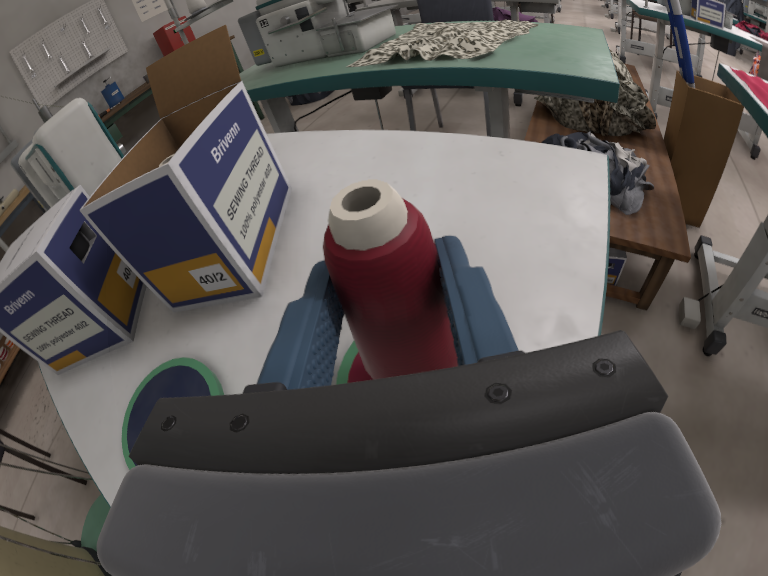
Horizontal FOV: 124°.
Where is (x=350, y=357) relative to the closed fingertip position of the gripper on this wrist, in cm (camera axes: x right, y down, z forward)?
(-2.5, 5.7, 8.9)

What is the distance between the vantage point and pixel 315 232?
35.0 cm

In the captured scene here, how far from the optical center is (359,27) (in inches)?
29.74

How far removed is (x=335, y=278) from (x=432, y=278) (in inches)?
1.41

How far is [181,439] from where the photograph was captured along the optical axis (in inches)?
2.45

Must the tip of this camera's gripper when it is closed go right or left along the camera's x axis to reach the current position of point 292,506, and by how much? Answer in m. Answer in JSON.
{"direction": "left", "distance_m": 0.016}

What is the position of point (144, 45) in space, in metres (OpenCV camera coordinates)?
(-2.090, -2.116, 2.064)

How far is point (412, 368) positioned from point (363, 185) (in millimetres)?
84

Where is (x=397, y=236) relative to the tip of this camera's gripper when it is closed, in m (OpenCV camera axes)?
(0.002, -0.008, -0.037)

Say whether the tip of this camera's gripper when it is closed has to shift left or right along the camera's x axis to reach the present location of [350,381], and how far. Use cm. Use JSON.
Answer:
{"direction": "left", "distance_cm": 2.4}

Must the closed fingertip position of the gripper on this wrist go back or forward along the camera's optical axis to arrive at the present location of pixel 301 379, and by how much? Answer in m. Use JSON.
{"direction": "back", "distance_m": 0.061}

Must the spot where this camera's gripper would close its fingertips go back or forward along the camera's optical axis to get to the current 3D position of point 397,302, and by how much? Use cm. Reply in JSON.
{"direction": "back", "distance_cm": 2.6}

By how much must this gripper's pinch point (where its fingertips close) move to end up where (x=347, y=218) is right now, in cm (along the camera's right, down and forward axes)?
(-1.4, -1.3, -4.2)

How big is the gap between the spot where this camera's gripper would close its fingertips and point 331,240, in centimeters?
3.7

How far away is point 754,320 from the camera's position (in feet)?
2.143

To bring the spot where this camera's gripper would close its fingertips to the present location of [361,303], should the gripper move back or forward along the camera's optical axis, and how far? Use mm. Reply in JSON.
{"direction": "back", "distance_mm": 25}

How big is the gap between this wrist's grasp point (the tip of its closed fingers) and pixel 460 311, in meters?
0.058

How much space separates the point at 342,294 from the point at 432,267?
0.115 ft

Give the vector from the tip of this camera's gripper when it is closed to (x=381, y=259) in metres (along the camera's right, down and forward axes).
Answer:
(-0.003, -0.001, -0.038)

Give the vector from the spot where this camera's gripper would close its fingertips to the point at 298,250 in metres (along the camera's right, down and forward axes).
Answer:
(-0.086, -0.028, 0.186)
